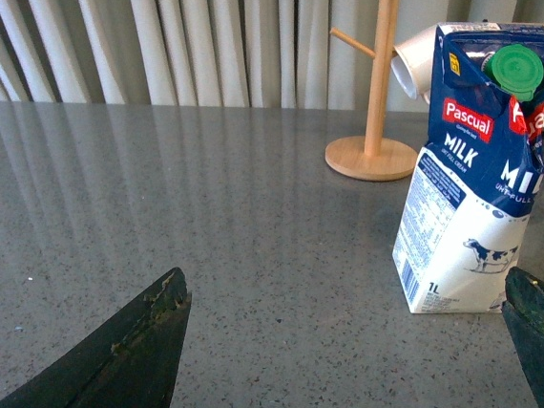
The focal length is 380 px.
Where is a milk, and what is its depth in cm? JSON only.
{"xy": [477, 179], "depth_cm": 23.1}
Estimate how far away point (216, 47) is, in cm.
67.5
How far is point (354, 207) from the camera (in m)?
0.43
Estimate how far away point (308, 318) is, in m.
0.28
